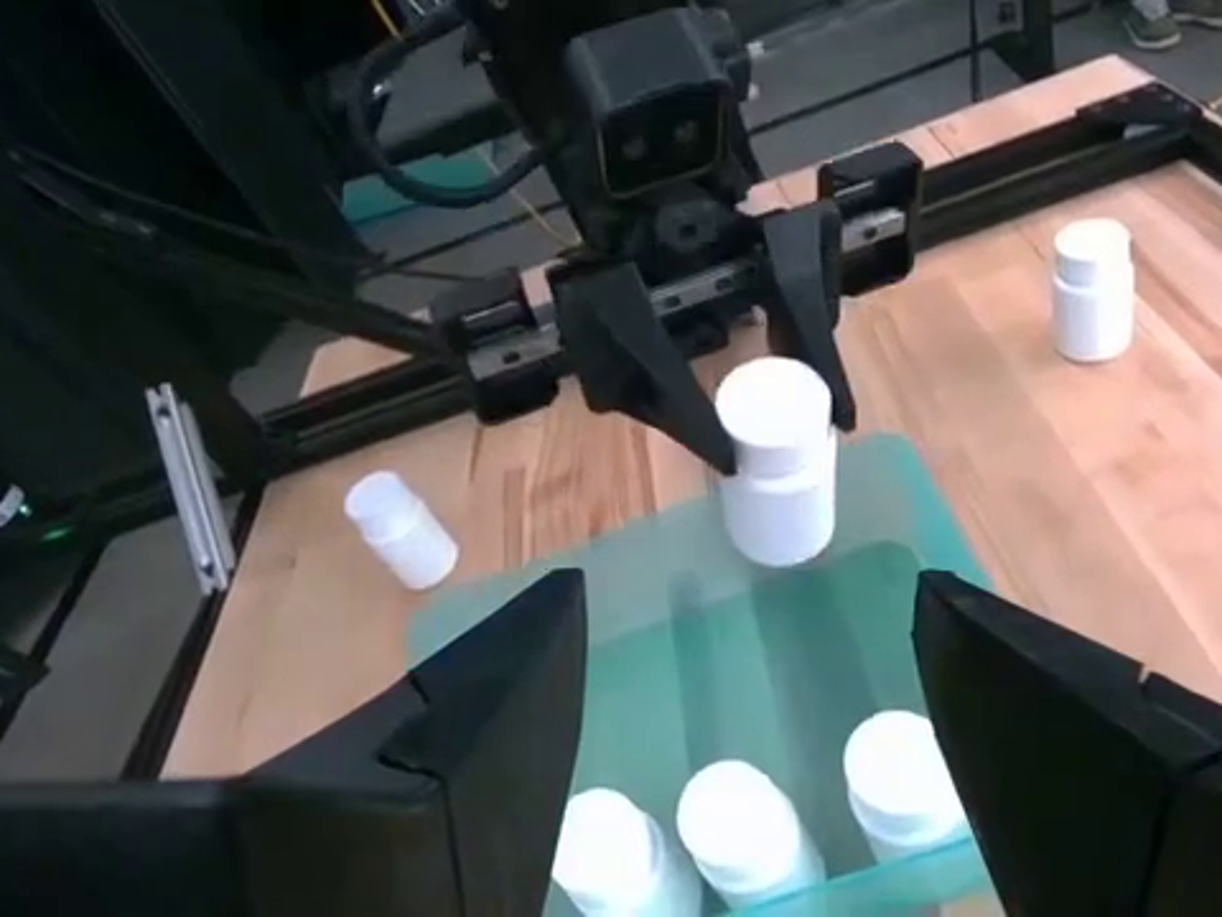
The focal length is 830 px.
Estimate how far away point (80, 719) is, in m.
1.684
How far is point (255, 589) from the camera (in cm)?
56.1
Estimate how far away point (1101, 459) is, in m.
0.410
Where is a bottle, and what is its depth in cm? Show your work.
Location: (757, 857)
Endpoints: (696, 861), (792, 807)
Apparent size = √((792 - 696)² + (861 - 807)²) = 110 px
Actual size ≈ 3.7 cm
Distance = focal length · actual size / apparent size = 830 · 3.7 / 110 = 27.9 cm
